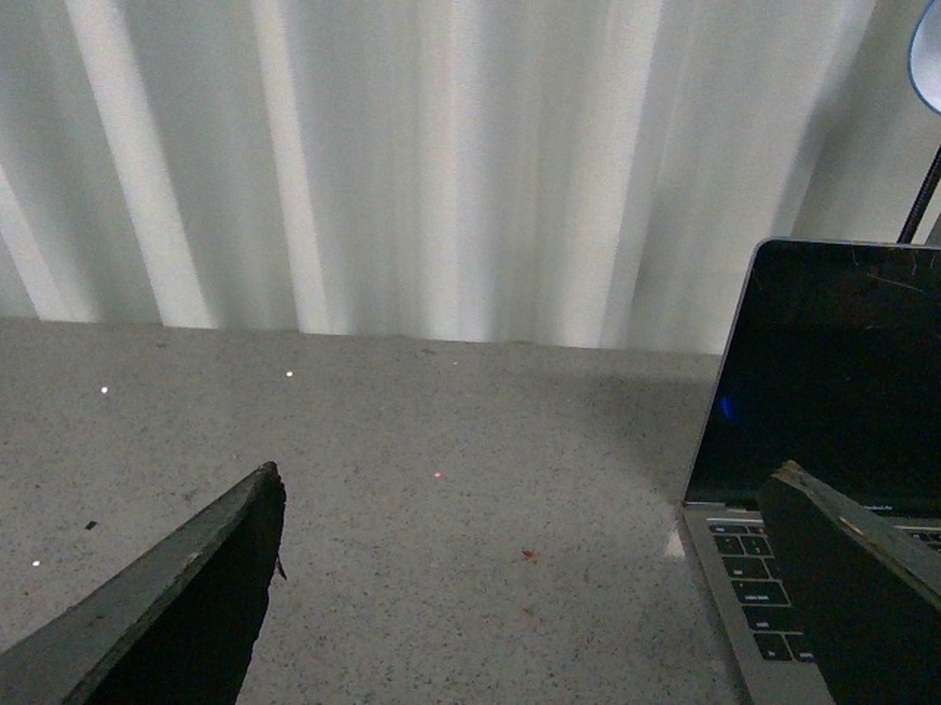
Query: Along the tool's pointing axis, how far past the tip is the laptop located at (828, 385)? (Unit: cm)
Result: 24.3 cm ahead.
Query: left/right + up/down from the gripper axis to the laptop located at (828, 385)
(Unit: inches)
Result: Shift 8.9 in to the right and 5.3 in down.
